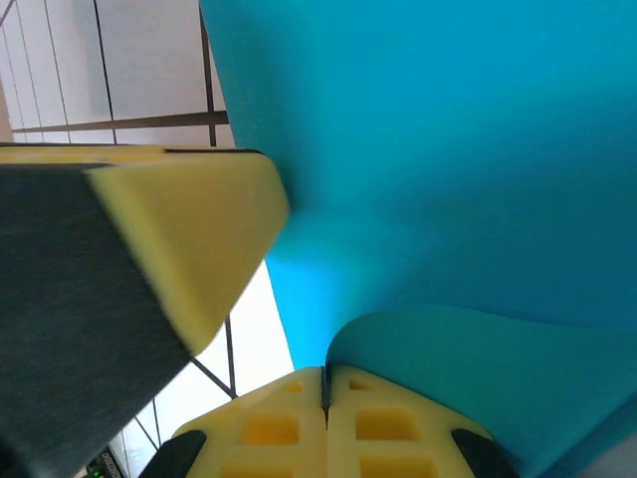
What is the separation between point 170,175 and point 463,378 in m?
0.060

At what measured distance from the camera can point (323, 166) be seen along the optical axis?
0.281 ft

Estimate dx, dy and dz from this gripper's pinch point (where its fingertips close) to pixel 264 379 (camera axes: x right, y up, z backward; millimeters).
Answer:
(-20, -11, -36)

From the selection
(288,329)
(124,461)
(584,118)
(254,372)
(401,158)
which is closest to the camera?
(584,118)

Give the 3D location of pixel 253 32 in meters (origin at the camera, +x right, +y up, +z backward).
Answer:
(-0.016, 0.051, -0.095)

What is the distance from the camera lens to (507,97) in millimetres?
56

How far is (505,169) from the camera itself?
0.058 meters

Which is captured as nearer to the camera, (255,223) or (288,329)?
(255,223)

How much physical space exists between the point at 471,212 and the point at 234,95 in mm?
73

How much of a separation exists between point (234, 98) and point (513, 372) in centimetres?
9.2

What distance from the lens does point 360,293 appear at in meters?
0.084

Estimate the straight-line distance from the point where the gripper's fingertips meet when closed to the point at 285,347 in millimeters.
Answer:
27

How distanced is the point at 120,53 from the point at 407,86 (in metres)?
0.150

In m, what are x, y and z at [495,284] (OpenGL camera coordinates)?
(0.028, -0.007, -0.062)

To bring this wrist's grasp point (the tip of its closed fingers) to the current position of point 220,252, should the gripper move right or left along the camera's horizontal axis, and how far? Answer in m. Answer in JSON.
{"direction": "left", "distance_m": 0.020}

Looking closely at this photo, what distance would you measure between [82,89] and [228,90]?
16.1cm

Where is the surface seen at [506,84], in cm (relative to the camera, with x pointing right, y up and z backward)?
(2.7, 2.3, -5.7)

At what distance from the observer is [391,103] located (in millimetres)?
70

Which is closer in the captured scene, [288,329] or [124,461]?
[288,329]

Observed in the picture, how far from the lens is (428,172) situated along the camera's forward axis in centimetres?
6.7

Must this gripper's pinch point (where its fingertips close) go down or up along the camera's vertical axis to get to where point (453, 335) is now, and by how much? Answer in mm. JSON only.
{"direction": "up", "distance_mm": 18}

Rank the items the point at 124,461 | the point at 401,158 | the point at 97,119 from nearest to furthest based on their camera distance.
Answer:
the point at 401,158 < the point at 97,119 < the point at 124,461

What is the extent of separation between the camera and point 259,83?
9.7 cm

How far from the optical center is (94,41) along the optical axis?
0.620 feet

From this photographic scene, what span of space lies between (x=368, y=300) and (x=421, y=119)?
0.037 meters

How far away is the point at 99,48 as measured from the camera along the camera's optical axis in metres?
0.185
